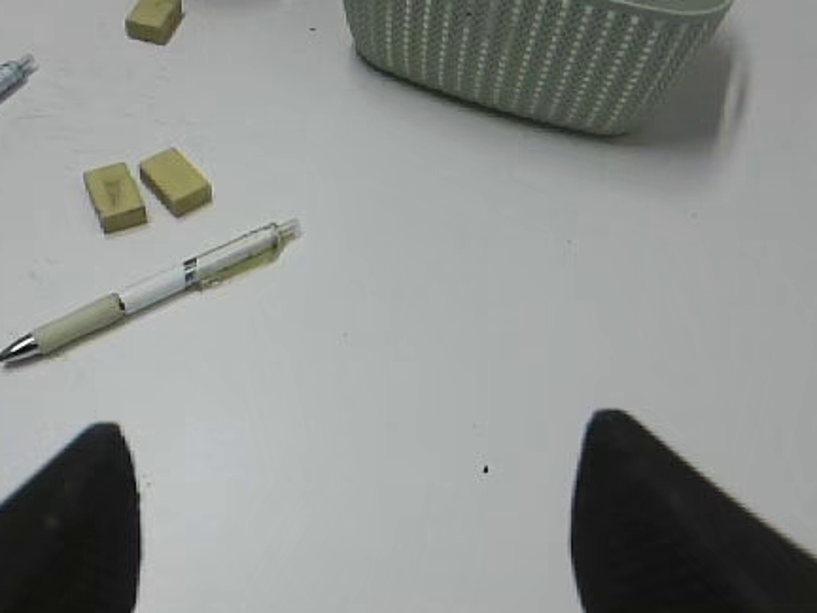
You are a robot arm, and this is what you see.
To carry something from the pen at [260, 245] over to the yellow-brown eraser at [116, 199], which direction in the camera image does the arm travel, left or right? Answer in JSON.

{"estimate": "left"}

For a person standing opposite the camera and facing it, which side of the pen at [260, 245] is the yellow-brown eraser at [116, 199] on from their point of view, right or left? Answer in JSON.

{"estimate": "right"}

